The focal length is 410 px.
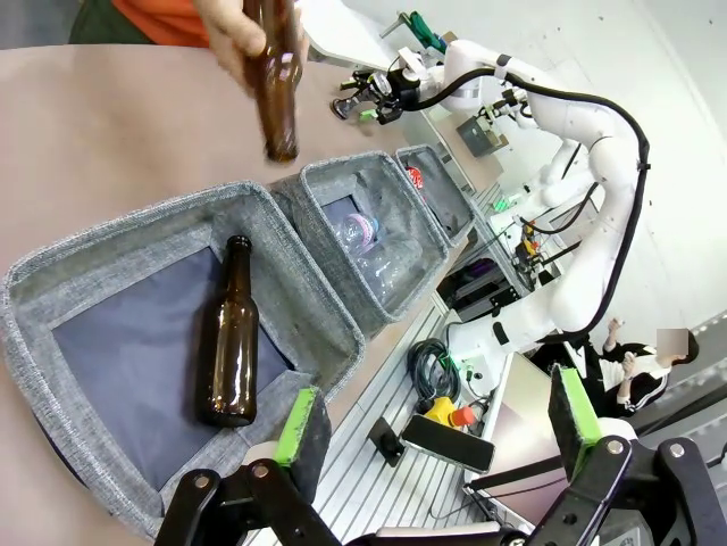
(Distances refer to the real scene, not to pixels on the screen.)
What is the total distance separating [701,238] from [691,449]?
3.716m

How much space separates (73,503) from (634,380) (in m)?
2.684

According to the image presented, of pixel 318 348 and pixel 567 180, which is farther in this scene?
pixel 567 180

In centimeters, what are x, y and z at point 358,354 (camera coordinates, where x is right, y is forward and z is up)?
(-0.5, 41.3, -7.6)

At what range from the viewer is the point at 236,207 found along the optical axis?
1.384 feet

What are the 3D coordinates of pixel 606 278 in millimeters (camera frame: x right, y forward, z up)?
(497, 746, 2)

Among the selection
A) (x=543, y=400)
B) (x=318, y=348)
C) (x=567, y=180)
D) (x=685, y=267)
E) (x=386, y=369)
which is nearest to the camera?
(x=318, y=348)

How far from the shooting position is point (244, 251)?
0.422 metres

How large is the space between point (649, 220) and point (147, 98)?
3.479 m

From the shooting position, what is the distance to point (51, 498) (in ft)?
0.684

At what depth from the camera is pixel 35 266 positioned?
21.5 cm

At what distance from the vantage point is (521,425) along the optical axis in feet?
3.228

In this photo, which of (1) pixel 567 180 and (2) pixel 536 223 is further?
(2) pixel 536 223

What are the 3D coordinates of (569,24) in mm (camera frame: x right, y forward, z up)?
(1607, 2494, 1985)

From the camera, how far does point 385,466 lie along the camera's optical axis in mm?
690

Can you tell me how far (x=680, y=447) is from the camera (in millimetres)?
76

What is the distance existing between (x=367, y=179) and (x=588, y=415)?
0.657m

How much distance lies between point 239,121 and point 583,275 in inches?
28.06

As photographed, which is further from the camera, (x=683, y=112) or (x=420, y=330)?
(x=683, y=112)

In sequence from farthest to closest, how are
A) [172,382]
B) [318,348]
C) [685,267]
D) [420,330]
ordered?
[685,267]
[420,330]
[318,348]
[172,382]

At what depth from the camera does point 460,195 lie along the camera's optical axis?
98.5 cm

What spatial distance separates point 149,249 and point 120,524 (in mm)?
255

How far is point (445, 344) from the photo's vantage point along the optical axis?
1026 mm
